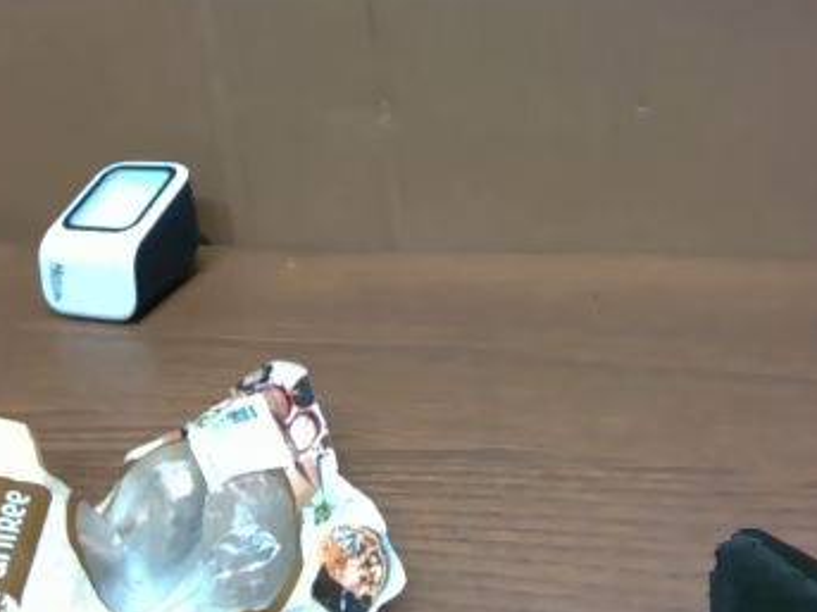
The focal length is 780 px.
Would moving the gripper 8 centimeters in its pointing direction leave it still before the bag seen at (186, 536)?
Yes
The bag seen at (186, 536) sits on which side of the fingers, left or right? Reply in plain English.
Left, I think.
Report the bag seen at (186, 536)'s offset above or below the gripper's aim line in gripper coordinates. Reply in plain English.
It's 16.2 centimeters down in the gripper's frame.
